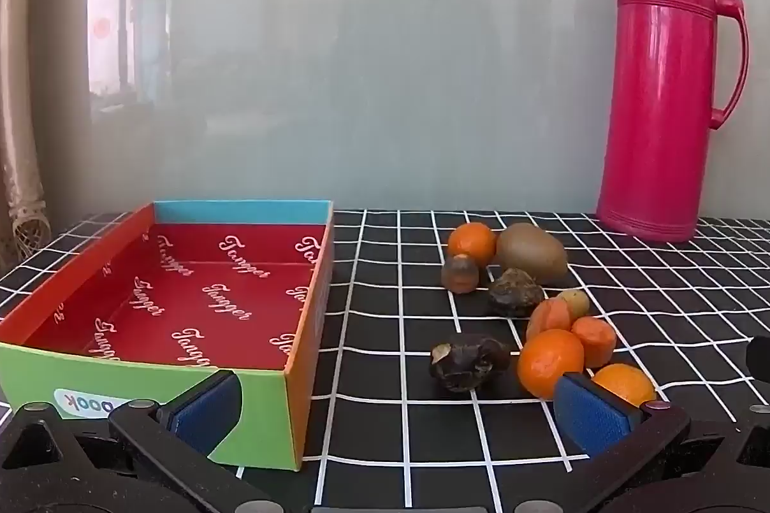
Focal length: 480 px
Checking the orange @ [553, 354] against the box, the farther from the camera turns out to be the box.
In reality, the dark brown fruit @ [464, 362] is 4.0 cm wide.
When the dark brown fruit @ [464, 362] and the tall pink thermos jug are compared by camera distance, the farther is the tall pink thermos jug.
